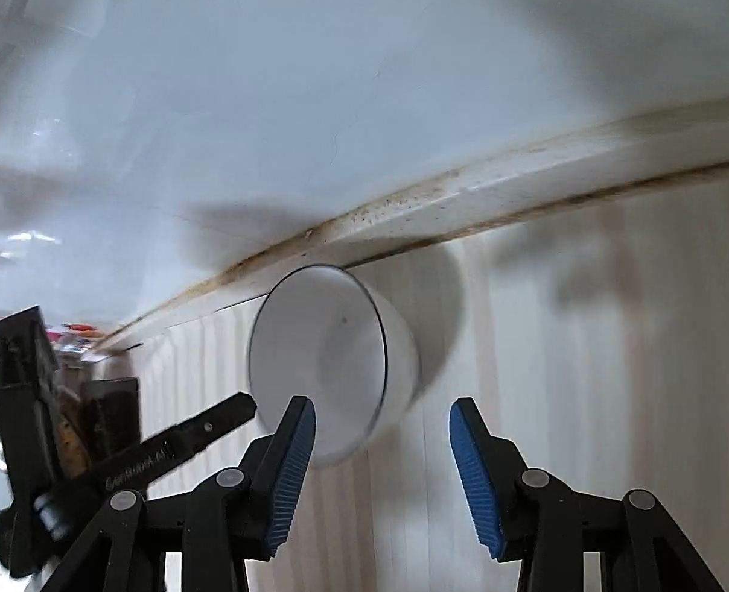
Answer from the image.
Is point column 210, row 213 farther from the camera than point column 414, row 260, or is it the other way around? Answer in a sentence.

Of point column 210, row 213 and point column 414, row 260, the more remote from the camera is point column 414, row 260.

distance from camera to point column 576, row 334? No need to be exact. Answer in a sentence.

Looking through the camera, point column 576, row 334 is about 167 mm away.

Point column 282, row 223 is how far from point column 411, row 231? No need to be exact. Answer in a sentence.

Taking depth into account, point column 411, row 231 and point column 282, row 223 are 77 mm apart.

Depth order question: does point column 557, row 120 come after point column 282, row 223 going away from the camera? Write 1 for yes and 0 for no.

0

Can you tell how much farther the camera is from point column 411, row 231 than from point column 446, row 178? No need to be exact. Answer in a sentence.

Measured from the camera, point column 411, row 231 sits behind point column 446, row 178 by 38 mm.

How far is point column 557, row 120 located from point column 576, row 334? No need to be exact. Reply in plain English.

Straight-line distance, point column 557, row 120 to point column 576, row 334: 105 mm.

